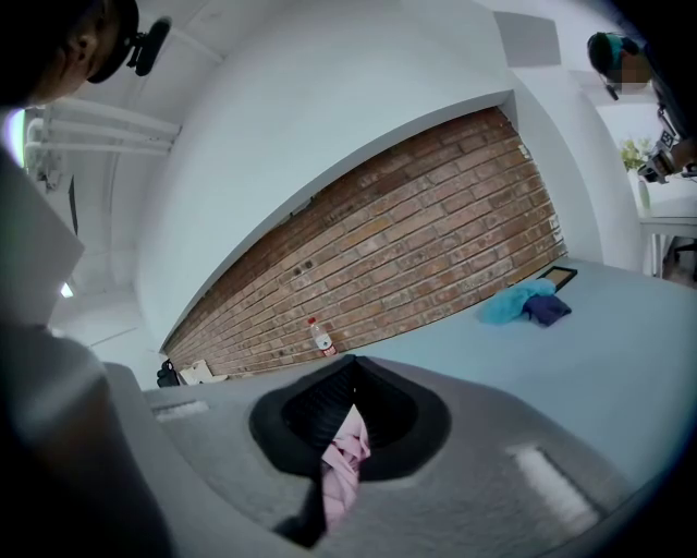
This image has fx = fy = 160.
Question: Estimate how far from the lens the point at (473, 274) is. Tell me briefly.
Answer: I'd say 53.3 cm.

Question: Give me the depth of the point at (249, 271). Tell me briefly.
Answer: I'd estimate 82.6 cm.

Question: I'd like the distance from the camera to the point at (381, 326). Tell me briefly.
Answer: Around 67.4 cm.

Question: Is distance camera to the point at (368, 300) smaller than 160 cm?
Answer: Yes.

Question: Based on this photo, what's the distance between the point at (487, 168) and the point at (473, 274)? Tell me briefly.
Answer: roughly 40.6 cm

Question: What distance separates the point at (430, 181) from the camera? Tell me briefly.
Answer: Looks like 51.6 cm.

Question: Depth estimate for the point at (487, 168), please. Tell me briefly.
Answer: Estimated at 44.0 cm.

